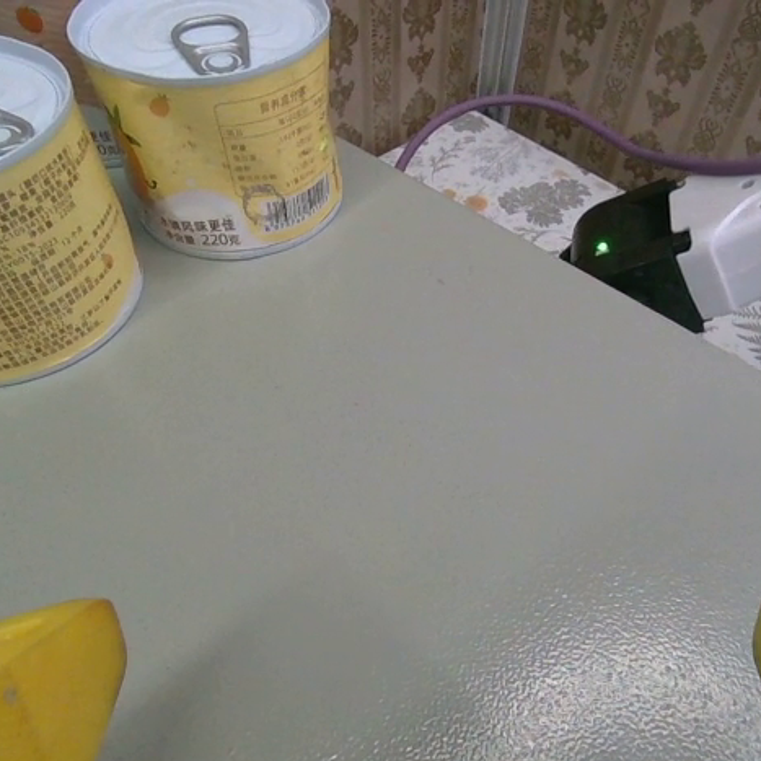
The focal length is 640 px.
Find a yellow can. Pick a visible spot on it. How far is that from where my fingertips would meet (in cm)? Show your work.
Where the fingertips would meet: at (438, 624), depth ≈ 9.4 cm
Yellow can: at (20, 277), depth ≈ 15.7 cm
Ahead = object depth - fingertip depth = 15.7 - 9.4 = 6.3 cm
Right of the fingertips ≈ -10.3 cm
Down from the fingertips ≈ -6.3 cm
Straight-line distance = √(ahead² + right² + down²) = √(6.3² + (-10.3)² + (-6.3)²) = 13.6 cm
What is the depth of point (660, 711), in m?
0.132
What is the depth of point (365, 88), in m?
0.805
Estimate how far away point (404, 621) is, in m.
0.142
